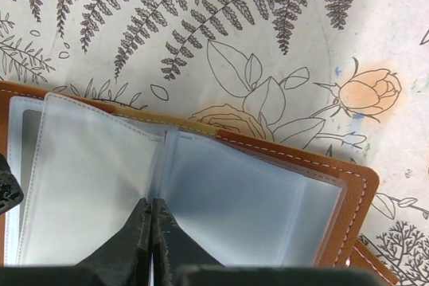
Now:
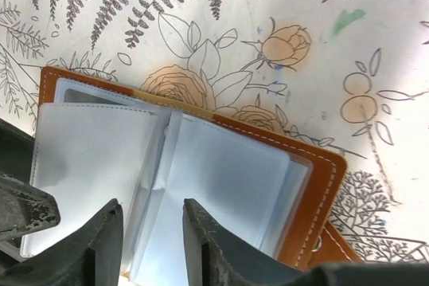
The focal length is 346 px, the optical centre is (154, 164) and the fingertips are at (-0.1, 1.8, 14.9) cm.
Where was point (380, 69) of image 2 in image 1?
out of view
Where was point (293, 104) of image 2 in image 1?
[372, 159]
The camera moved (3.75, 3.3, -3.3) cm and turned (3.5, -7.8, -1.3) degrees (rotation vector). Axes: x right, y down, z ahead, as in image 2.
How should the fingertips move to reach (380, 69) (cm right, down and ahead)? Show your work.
In image 1: out of view, so can't triangulate
Depth by eye ≈ 13.2 cm
Right of the camera = (x − centre x) × depth / focal length = (380 − 154) × 13.2 / 346 = 8.6 cm
Down from the camera = (y − centre y) × depth / focal length = (69 − 164) × 13.2 / 346 = -3.6 cm
From the fingertips = (right, down, depth) − fingertips = (8.6, -3.6, 13.2) − (-0.1, 1.8, 14.9) = (8.7, -5.4, -1.7) cm
Would closing now pinch that exact spot? no
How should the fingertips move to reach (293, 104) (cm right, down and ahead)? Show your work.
In image 1: (372, 159)
Lens distortion: small
Corrected for the turn = (372, 159) rotated by (-3.5, 7.8, 1.3) degrees = (445, 187)
Disparity in x = 445 − 293 = 152 px
Pixels from centre = 445 − 154 = 291 px
Depth = (focal length × move right − pixels from centre × move ahead) / disparity = (346 × 3.75 − 291 × (-3.3)) / 152 = (1297.5 − (-960.3)) / 152 = 2257.8 / 152 = 14.9 cm
Right of the camera = (x − centre x) × depth / focal length = (293 − 154) × 14.9 / 346 = 6.0 cm
Down from the camera = (y − centre y) × depth / focal length = (104 − 164) × 14.9 / 346 = -2.6 cm
From the fingertips = (right, down, depth) − fingertips = (6.0, -2.6, 14.9) − (-0.1, 1.8, 14.9) = (6.1, -4.4, 0.0) cm
Would closing now pinch that exact spot? no
